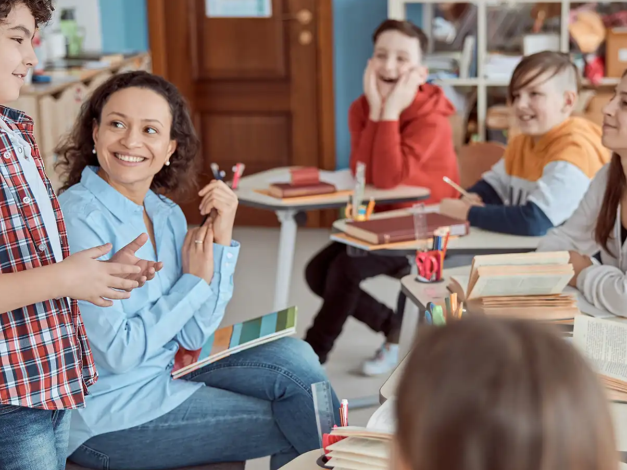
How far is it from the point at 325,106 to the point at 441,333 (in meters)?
5.31

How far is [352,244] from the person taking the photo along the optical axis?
10.4ft

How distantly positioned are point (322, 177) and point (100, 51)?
2312 millimetres

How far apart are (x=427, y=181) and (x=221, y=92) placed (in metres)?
2.54

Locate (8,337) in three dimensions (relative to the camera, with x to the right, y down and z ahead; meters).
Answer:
(-0.48, 0.16, 1.80)

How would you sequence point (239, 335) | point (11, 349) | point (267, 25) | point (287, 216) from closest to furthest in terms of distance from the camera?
point (11, 349) < point (239, 335) < point (287, 216) < point (267, 25)

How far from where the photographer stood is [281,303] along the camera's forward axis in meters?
4.03

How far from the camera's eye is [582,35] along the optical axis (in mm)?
5466

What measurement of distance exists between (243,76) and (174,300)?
4070mm

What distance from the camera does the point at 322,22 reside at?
19.8ft

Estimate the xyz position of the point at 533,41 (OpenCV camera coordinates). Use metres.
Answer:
(1.09, -0.96, 5.58)

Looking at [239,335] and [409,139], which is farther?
[409,139]

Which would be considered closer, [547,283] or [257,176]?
[547,283]

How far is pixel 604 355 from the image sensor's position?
2.05m

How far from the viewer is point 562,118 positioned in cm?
357

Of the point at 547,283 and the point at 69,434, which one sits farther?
the point at 547,283

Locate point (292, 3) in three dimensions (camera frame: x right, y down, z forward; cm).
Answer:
(-11, -124, 607)

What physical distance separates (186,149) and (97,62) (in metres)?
2.82

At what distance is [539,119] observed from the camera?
352 centimetres

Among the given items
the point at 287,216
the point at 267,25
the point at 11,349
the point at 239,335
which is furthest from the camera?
the point at 267,25

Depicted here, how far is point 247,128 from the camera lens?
20.6ft

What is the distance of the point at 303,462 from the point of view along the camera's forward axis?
1.72 meters

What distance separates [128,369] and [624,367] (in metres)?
0.93
